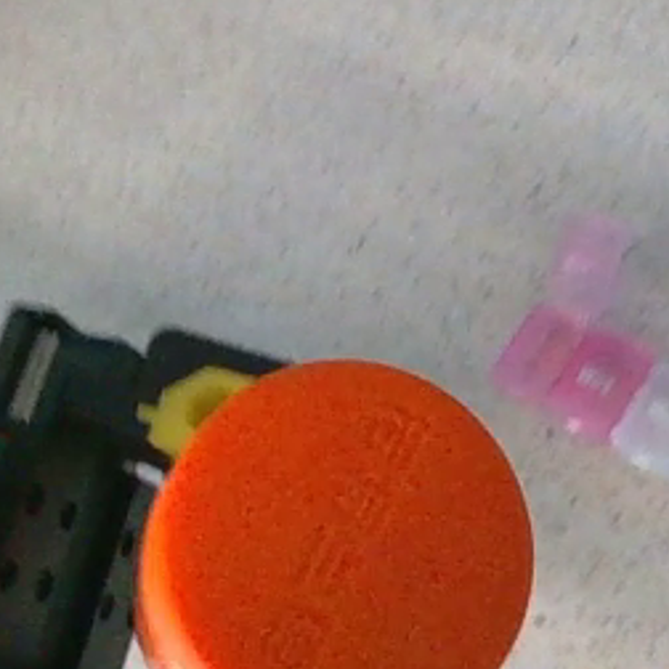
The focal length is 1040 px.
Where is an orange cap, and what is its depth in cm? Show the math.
Pixel: (335, 564)
Edges: (158, 498), (521, 619)
Apparent size = sqrt((521 - 158)**2 + (619 - 498)**2) = 383 px
True size ~ 4.9 cm
Depth = focal length * true size / apparent size = 1040 * 4.9 / 383 = 13.3 cm
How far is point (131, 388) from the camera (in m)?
0.227
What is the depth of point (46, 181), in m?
0.604
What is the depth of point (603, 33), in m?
0.500
